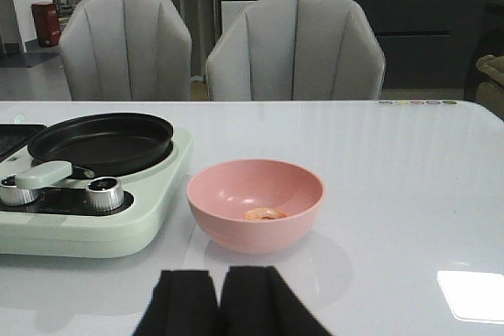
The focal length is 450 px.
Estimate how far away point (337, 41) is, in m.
1.24
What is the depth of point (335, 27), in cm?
123.7
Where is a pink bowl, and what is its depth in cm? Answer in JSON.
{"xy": [225, 189], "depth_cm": 48.1}
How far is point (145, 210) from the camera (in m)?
0.40
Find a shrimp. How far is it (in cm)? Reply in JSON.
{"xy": [262, 212], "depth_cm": 47.3}
